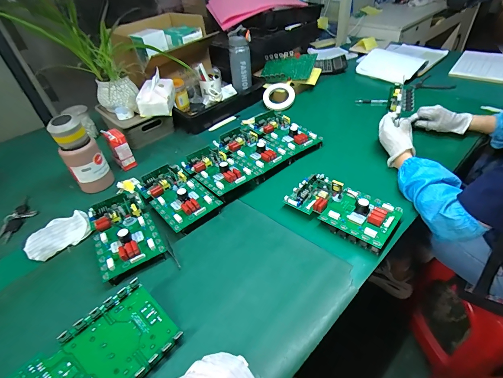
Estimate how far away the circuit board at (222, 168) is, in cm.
75.0
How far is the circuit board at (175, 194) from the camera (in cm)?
68.7
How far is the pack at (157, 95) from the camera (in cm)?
90.4
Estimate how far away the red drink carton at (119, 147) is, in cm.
82.6
